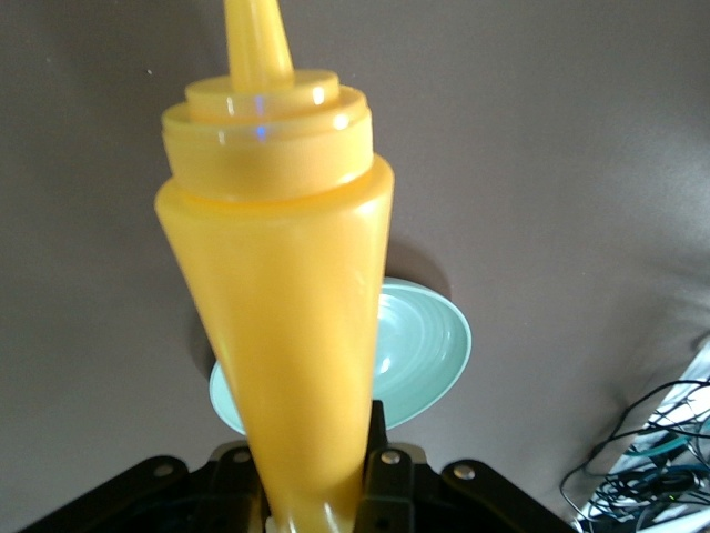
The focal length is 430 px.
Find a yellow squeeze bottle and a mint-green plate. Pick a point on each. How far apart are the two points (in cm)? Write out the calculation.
Yellow squeeze bottle: pixel (274, 202), depth ≈ 6.4 cm
Mint-green plate: pixel (425, 341), depth ≈ 35.2 cm
Gap across the image ≈ 9.7 cm
Depth gap = 35.2 - 6.4 = 28.8 cm
Distance = sqrt(gap across the image^2 + depth gap^2) = sqrt(9.7^2 + 28.8^2) = 30.4 cm
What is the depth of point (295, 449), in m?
0.092
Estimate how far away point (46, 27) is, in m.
0.169
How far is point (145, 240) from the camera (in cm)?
24.1
